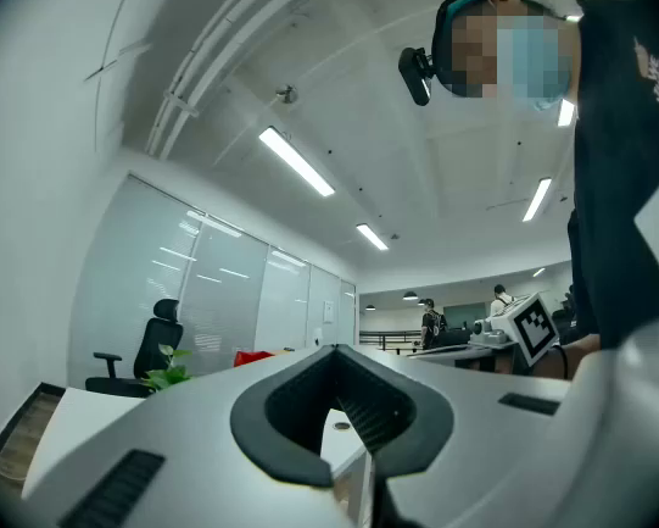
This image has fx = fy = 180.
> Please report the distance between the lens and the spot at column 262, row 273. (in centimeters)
The depth is 279.0 centimeters.
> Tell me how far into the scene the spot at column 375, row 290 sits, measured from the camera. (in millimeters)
Roughly 5119 millimeters.
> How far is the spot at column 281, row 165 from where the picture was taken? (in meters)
The camera is 2.866 meters from the spot at column 281, row 165.
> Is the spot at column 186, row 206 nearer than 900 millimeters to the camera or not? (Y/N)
N.
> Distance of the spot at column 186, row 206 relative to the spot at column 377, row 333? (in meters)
Just about 5.814 meters.
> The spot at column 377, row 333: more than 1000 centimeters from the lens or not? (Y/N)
N.
